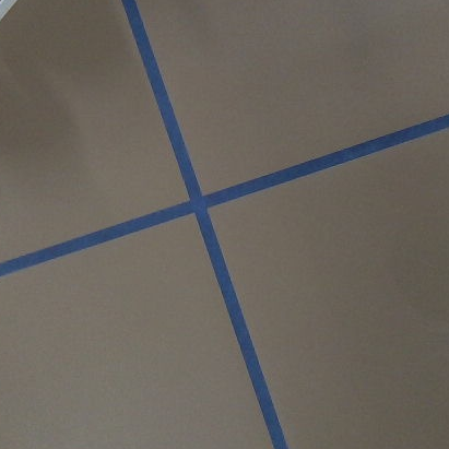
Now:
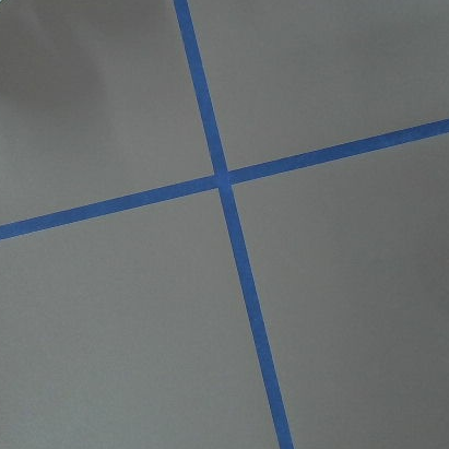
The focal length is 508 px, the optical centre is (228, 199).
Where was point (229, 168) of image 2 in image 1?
[204, 193]
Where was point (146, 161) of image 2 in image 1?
[124, 193]
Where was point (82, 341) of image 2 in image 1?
[78, 371]
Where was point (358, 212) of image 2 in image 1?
[330, 224]
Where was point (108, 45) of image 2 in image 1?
[78, 86]
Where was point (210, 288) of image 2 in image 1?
[195, 310]
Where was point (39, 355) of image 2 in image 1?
[39, 388]
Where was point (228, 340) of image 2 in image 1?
[218, 357]
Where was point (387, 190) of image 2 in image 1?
[355, 200]
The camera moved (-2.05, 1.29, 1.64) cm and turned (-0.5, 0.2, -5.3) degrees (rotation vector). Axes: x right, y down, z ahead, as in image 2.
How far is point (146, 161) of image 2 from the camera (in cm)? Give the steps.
Same point in image 1: (124, 193)
Lens distortion: small
Without the rotation = (124, 193) rotated by (0.5, -0.2, 5.3) degrees = (123, 179)
Shift in x = 123 - 146 = -23 px
Pixels from centre = 123 - 228 = -105 px
Depth = (focal length * move right - pixels from centre * move ahead) / shift = (508 * (-2.05) - (-105) * 1.64) / (-23) = (-1041.4 - (-172.2)) / (-23) = -869.2 / (-23) = 37.8 cm
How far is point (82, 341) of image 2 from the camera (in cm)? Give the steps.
Same point in image 1: (78, 371)
Lens distortion: small
Without the rotation = (78, 371) rotated by (0.5, -0.2, 5.3) degrees = (61, 352)
Shift in x = 61 - 82 = -21 px
Pixels from centre = 61 - 228 = -167 px
Depth = (focal length * move right - pixels from centre * move ahead) / shift = (508 * (-2.05) - (-167) * 1.64) / (-21) = (-1041.4 - (-273.88)) / (-21) = -767.52 / (-21) = 36.5 cm
